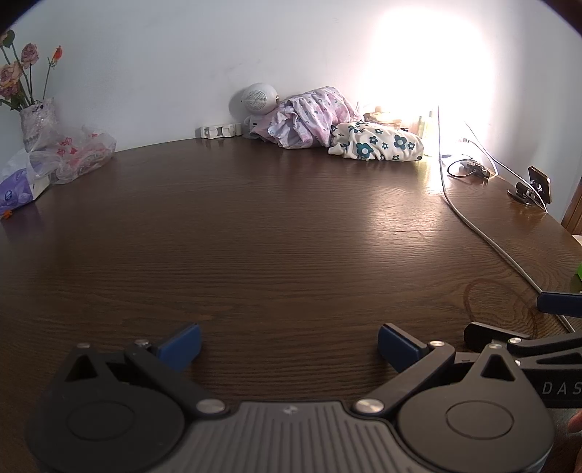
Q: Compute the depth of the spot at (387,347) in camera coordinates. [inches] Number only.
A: 5.3
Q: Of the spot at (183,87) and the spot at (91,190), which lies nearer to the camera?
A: spot at (91,190)
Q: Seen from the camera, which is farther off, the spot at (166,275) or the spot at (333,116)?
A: spot at (333,116)
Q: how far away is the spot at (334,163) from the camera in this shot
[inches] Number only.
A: 17.2
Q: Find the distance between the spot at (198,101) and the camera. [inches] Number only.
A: 23.4
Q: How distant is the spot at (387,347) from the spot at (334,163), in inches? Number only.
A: 14.6
